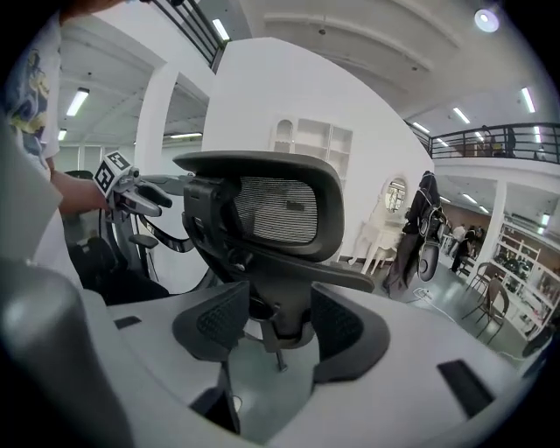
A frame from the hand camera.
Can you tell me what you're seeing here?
I see a black mesh-backed piece of an office chair in front of my gripper, in a bright white room with a vanity, shelves and an upper railing, and a person's arm holding another device on the left.
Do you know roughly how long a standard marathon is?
A standard marathon is about 42.2 kilometres long.
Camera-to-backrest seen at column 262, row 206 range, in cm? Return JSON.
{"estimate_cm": 17.9}
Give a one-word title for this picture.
Showroom
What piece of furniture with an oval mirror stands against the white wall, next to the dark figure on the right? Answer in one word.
Vanity
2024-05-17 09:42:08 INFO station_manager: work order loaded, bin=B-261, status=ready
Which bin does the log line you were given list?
The log line lists bin B-261.
